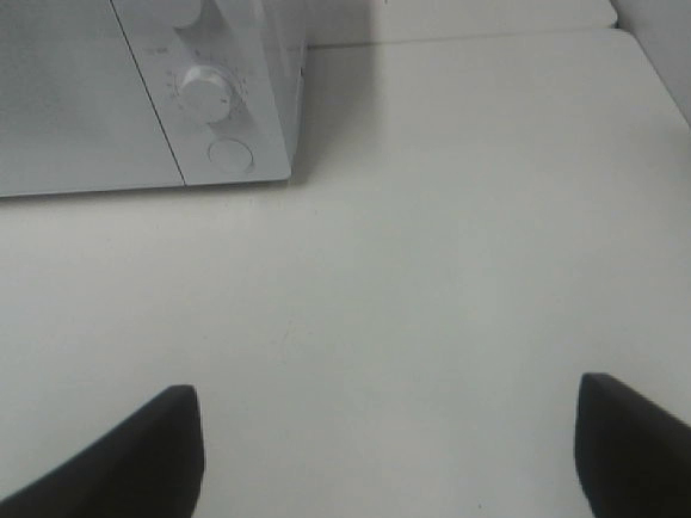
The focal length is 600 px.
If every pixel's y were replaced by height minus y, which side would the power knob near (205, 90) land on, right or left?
left
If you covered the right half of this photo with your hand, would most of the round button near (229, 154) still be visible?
yes
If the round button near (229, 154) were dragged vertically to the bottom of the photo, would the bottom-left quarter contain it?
yes
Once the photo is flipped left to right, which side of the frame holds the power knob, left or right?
right
